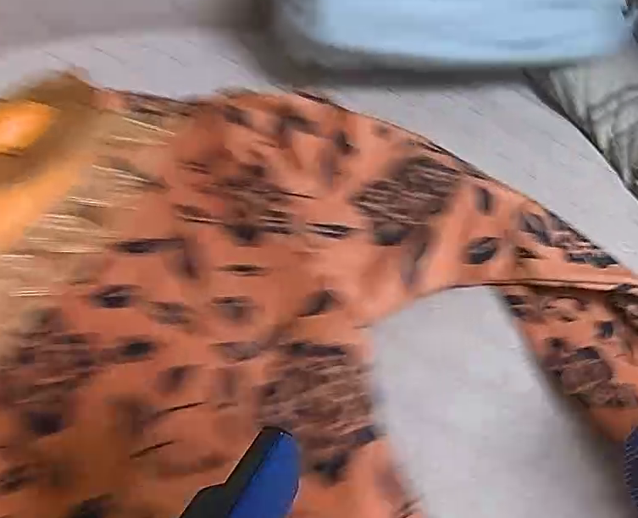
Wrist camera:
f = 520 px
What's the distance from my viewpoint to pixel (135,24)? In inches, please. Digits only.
21.9

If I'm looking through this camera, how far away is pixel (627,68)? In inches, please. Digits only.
20.7

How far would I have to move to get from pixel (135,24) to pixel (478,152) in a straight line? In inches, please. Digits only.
16.7

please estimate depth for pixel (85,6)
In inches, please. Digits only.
20.6

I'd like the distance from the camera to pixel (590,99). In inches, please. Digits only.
20.4

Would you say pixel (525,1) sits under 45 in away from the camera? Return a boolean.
true

